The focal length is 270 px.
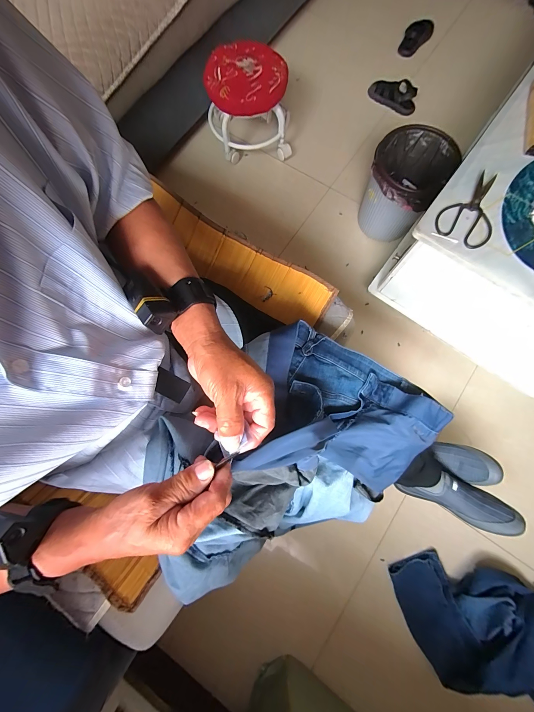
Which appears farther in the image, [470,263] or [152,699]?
[152,699]

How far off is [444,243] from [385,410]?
1.327 ft

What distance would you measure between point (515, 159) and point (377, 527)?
1071mm

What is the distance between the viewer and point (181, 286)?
0.307m

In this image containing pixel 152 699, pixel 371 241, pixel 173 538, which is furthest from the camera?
pixel 371 241

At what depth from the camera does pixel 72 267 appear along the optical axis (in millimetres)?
229

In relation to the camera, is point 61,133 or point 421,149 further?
point 421,149

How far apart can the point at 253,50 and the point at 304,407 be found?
1259mm

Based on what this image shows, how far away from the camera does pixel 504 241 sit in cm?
58.4

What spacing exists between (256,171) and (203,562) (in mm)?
1347

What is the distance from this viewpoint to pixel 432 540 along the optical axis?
0.830m

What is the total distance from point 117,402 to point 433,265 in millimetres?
735

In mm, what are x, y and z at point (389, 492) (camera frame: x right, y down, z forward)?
(400, 448, 871)

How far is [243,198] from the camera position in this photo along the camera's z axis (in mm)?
1103

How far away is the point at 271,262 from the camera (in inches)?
22.18

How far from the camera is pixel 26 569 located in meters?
0.244

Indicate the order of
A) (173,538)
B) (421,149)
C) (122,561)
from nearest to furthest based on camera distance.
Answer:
(173,538) < (122,561) < (421,149)

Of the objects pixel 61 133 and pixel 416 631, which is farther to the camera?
pixel 416 631

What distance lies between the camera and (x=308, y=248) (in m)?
1.064

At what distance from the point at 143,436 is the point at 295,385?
25.1 cm

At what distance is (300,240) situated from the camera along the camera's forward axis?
3.514 ft

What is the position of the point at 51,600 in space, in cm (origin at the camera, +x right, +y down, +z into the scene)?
(-34.9, 39.5, 42.9)

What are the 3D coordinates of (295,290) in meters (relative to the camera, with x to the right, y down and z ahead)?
(0.060, -0.139, 0.561)
